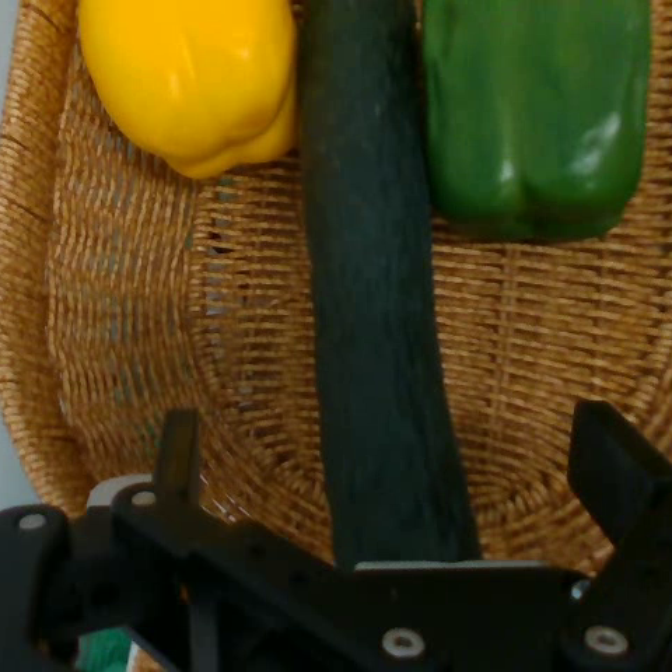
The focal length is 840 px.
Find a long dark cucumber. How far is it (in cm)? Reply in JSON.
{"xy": [377, 349], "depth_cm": 21.5}
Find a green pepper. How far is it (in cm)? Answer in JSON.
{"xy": [538, 112], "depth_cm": 23.4}
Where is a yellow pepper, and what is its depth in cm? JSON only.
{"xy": [195, 76], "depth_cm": 26.5}
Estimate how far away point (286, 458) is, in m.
0.301
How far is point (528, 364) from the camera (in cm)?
28.0
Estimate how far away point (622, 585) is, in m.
0.104
